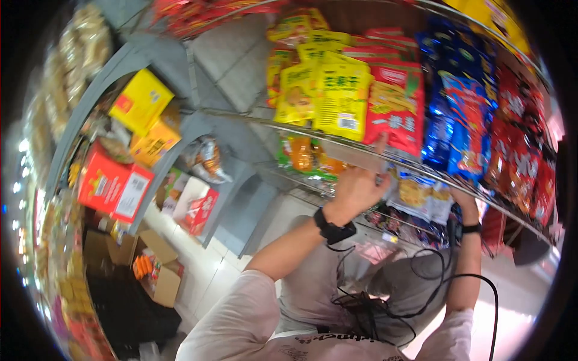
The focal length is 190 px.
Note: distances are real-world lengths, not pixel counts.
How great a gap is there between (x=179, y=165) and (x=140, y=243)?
98.0 centimetres

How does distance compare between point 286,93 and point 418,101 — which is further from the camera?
point 286,93

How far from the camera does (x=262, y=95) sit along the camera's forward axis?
0.526 meters

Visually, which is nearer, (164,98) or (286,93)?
(164,98)

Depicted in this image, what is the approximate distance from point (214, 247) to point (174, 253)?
0.387 m

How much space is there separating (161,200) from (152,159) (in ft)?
1.185

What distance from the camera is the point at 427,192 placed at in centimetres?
39.4

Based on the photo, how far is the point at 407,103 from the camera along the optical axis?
29.9 centimetres

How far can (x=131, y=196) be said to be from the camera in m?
0.346

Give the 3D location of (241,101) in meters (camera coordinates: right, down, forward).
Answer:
(-0.140, -0.243, 0.509)

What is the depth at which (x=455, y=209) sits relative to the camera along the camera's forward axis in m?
0.492

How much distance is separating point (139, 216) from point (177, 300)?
3.918 feet

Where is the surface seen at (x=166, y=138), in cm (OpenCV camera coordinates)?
(-31.0, -11.3, 39.1)

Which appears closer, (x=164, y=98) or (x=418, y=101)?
(x=418, y=101)

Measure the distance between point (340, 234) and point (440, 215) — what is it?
372 millimetres

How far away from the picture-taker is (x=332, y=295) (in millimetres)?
442

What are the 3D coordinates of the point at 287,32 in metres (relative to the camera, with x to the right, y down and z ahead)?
(0.001, -0.454, 0.426)

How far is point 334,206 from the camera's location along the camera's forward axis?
0.350m

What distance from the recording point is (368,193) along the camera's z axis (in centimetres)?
33.1

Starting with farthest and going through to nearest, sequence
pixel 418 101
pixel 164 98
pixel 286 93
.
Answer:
pixel 286 93
pixel 164 98
pixel 418 101

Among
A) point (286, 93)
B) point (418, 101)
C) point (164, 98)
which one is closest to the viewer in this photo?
point (418, 101)

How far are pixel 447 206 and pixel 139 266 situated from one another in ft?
5.685

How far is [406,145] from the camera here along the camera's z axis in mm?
315
